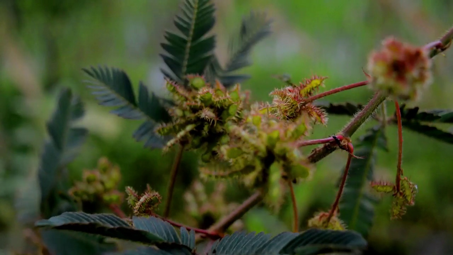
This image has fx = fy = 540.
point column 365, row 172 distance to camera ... 7.3 in
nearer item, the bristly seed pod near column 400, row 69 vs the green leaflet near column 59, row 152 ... the bristly seed pod
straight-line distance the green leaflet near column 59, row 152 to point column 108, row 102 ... 2.0 in
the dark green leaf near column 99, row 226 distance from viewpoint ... 5.0 in
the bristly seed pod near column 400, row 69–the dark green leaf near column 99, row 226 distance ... 3.1 in
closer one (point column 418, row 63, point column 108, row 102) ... point column 418, row 63
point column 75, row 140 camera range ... 8.4 in
